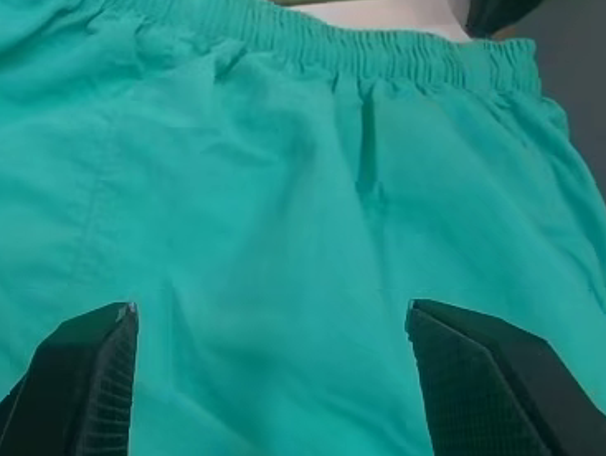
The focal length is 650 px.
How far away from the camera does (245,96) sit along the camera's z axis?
0.216 meters

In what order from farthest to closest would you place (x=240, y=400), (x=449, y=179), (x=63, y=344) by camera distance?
(x=449, y=179), (x=240, y=400), (x=63, y=344)

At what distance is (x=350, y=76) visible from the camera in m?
0.246

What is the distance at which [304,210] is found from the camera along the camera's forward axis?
0.190 metres

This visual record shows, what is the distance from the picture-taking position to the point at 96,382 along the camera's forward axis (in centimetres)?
7.3

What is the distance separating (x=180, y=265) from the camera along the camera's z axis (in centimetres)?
17.2

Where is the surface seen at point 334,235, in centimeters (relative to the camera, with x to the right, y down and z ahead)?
(0.8, 0.2, 18.7)

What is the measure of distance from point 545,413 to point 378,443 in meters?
0.092

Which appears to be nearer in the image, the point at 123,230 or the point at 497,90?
the point at 123,230

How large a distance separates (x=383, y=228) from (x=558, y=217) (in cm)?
6.4

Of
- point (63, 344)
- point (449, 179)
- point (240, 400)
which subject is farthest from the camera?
point (449, 179)

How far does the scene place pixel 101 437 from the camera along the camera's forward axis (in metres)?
0.073

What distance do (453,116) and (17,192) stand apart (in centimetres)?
15.3

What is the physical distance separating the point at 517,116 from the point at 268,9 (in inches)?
4.09

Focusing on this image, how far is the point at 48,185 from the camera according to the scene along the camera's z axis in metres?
0.174

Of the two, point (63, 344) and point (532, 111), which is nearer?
point (63, 344)

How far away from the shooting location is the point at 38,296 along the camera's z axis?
0.505ft

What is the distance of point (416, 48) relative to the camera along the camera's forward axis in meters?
0.263

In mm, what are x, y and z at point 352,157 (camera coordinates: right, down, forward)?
(16, -23, 222)

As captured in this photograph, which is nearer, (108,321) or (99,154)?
(108,321)

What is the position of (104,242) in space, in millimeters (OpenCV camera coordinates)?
(-53, 4, 169)

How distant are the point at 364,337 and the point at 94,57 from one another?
0.405 ft

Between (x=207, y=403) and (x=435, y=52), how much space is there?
0.571 ft
